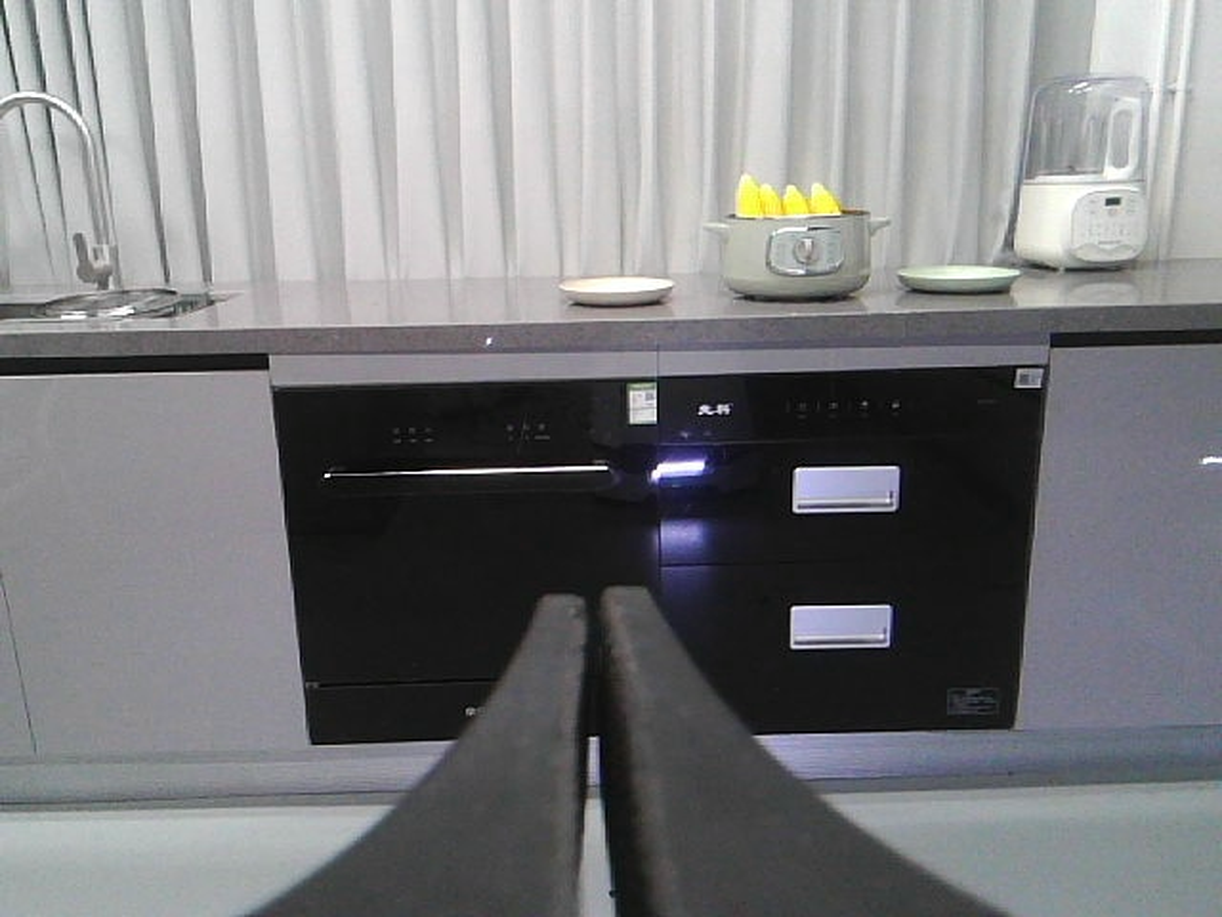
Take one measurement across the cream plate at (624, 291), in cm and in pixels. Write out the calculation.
True size: about 18.0 cm
Edge pixels: (562, 291), (669, 291)
Size in pixels = 669 - 562 = 107 px
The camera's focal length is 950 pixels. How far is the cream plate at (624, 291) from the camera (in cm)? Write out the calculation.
Depth = focal length * true size / size in pixels = 950 * 18.0 / 107 = 159.8 cm
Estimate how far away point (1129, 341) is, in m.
1.415
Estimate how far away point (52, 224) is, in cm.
203.2
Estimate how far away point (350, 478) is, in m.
1.446
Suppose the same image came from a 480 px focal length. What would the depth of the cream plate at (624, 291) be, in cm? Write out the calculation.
Depth = focal length * true size / size in pixels = 480 * 18.0 / 107 = 80.7 cm
